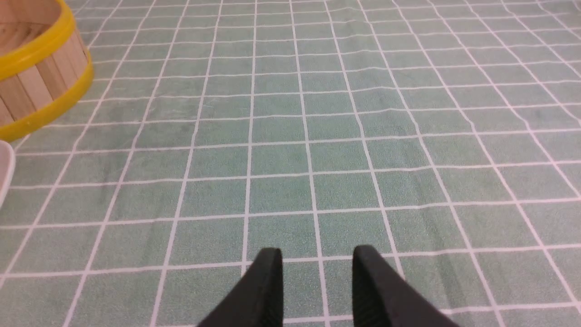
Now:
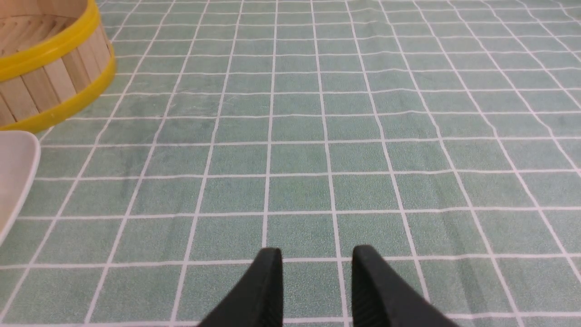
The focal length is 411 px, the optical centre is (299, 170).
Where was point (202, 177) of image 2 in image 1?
[182, 181]
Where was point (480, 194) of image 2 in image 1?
[459, 189]
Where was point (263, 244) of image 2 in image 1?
[244, 246]
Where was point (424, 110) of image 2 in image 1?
[403, 107]
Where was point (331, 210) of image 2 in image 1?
[312, 210]
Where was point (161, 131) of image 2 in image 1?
[140, 135]
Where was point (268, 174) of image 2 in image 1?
[249, 176]
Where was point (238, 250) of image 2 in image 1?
[218, 253]
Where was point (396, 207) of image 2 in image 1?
[377, 205]
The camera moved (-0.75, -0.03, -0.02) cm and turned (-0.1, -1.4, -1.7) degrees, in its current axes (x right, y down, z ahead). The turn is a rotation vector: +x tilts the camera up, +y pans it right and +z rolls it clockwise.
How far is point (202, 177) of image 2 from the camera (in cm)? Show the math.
Match in image 1: (182, 181)
Lens distortion: small
Without the rotation = (182, 181) rotated by (0.1, 1.4, 1.7) degrees = (193, 177)
Parallax in x = 193 − 202 = -9 px, too small to triangulate
Estimated depth ≈ 31.8 cm
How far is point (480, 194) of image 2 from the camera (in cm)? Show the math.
Match in image 1: (459, 189)
Lens distortion: small
Without the rotation = (459, 189) rotated by (0.1, 1.4, 1.7) degrees = (470, 193)
Parallax in x = 470 − 480 = -10 px
Pixels from centre = 470 − 299 = 171 px
Depth = (focal length × move right − pixels from centre × move ahead) ÷ parallax = (411 × (-0.75) − 171 × (-0.02)) ÷ (-10) = (-308.25 − (-3.42)) ÷ (-10) = -304.83 ÷ (-10) = 30.5 cm
